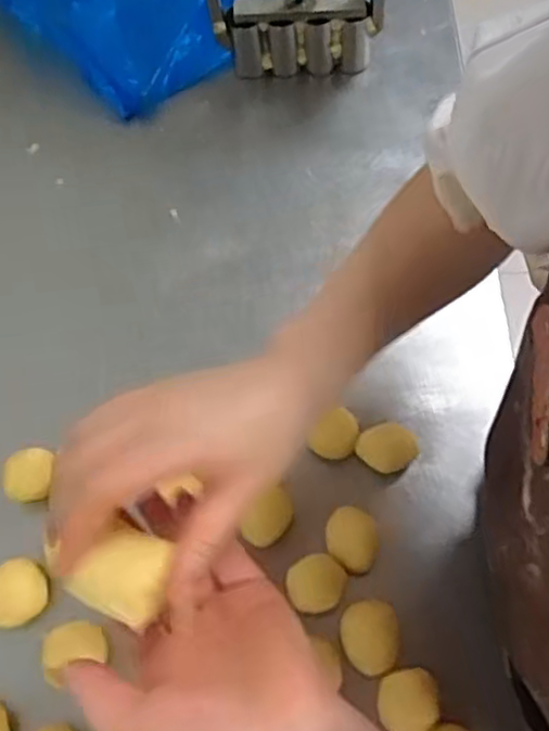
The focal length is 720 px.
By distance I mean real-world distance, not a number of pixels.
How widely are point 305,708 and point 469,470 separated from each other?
1.005 feet

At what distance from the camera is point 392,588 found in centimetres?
57.6

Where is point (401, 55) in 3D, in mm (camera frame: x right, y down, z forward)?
(148, -359, 787)

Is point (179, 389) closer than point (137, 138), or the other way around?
point (179, 389)

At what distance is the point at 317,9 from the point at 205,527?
57.3cm

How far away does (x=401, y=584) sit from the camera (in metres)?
0.577

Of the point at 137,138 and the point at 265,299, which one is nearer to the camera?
the point at 265,299

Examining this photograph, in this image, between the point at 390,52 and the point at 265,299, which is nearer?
the point at 265,299

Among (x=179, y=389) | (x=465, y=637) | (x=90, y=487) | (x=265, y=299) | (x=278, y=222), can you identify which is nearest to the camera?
(x=90, y=487)

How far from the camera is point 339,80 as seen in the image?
790 millimetres

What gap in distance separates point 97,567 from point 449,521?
0.312 m

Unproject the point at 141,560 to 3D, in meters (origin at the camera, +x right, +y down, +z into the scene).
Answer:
(-0.061, 0.089, 0.364)

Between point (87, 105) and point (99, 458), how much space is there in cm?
52.1

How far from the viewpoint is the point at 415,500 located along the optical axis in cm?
59.0

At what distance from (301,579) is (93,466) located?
0.782ft

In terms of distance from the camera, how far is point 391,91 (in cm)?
75.3

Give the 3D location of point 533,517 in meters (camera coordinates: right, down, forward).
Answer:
(0.114, 0.065, 0.320)

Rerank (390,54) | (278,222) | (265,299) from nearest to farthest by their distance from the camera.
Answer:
(265,299) → (278,222) → (390,54)

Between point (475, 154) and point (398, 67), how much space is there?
524 mm

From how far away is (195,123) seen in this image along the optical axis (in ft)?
2.531

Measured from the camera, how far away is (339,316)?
41.0 cm

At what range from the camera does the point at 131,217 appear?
710 mm

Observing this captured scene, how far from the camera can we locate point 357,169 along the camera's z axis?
2.356 feet
